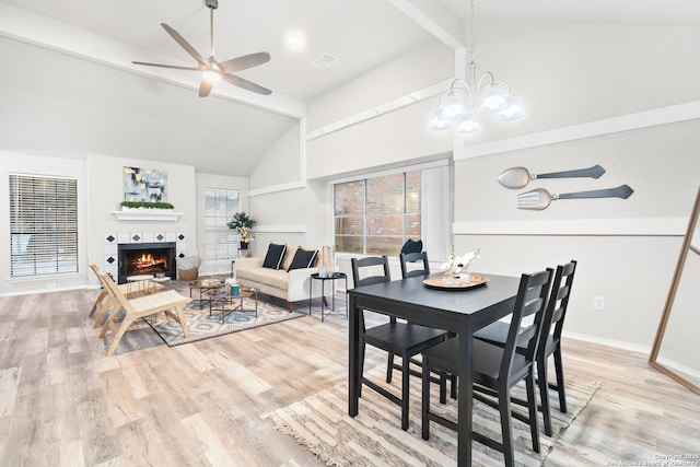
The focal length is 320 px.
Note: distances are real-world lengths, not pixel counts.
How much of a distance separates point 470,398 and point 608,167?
272cm

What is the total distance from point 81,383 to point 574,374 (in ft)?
12.4

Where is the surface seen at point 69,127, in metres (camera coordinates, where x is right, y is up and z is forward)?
(-4.68, 1.77, 5.33)

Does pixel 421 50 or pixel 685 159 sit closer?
pixel 685 159

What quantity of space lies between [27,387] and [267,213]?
212 inches

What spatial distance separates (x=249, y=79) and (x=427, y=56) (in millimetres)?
2869

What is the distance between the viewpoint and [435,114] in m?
2.36

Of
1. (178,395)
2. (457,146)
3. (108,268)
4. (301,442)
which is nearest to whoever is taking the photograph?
(301,442)

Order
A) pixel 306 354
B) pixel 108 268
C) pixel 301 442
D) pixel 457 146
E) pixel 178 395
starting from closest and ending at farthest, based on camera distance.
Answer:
pixel 301 442 → pixel 178 395 → pixel 306 354 → pixel 457 146 → pixel 108 268

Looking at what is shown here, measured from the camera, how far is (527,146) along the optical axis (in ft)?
11.1

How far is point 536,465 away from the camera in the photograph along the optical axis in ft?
5.09

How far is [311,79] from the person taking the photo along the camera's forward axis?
5.34 meters

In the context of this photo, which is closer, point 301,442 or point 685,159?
point 301,442

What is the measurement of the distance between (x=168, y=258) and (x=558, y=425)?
24.2ft

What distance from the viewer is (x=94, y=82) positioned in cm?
478

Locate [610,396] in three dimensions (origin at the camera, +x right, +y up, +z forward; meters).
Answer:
(1.78, -1.11, 2.18)

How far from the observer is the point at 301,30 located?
13.1 feet

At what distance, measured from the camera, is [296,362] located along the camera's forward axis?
9.14 feet

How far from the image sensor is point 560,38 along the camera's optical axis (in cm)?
315

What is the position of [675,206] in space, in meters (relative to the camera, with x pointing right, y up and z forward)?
(2.69, 0.23, 2.64)

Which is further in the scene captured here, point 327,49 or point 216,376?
point 327,49

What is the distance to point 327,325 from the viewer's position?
3.84 m

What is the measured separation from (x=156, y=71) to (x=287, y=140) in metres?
2.65
